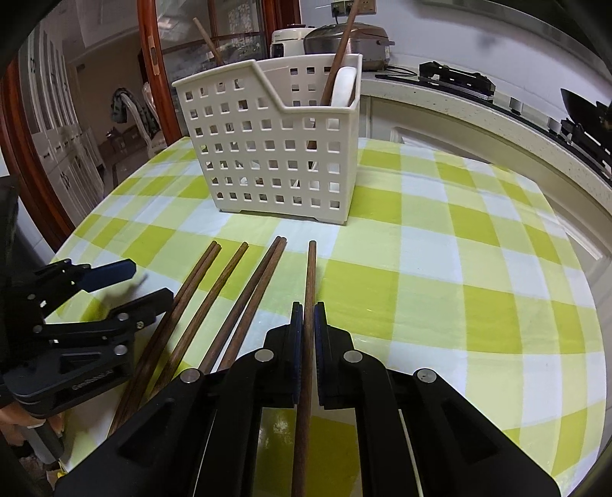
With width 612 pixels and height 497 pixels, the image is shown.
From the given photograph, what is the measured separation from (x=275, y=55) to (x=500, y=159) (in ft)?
3.300

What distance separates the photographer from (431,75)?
44.7cm

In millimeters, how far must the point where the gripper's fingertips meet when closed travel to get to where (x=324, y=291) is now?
42

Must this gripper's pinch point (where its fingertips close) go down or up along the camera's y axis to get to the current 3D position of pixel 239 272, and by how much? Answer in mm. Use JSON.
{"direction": "up", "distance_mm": 21}

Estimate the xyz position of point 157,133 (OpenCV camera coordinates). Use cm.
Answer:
(-143.3, -113.3, 170.7)

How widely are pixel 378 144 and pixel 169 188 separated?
339 mm

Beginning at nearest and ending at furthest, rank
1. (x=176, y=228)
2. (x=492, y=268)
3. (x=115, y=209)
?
1. (x=492, y=268)
2. (x=176, y=228)
3. (x=115, y=209)

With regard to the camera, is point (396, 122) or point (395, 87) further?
point (396, 122)

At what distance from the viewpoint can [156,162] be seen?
16.04 inches

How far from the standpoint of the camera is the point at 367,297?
16.2cm

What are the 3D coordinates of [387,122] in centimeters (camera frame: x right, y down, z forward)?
(18.4, -30.1, 46.6)

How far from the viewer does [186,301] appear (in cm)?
16.7

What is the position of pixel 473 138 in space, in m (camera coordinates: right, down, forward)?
(0.318, -0.220, 0.332)

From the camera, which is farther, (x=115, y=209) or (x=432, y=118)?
(x=432, y=118)

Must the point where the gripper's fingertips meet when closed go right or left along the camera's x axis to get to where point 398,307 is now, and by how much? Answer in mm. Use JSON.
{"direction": "right", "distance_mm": 63}

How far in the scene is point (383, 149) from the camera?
33.3 centimetres

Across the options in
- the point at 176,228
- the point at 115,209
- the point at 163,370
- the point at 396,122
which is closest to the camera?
the point at 163,370

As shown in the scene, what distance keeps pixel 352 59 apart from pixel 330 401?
0.241 m

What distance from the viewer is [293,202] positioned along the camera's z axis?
209mm

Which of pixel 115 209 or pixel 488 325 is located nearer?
pixel 488 325

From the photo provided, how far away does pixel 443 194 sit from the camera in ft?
0.801

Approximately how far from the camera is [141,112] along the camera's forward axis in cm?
145.0

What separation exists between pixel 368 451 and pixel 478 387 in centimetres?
12.3

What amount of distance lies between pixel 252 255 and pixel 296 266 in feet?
0.134

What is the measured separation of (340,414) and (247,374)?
3.05 inches

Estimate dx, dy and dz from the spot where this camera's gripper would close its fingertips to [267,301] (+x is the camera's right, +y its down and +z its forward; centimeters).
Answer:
(-3.0, -0.2, 3.7)

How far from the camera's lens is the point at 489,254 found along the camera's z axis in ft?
0.581
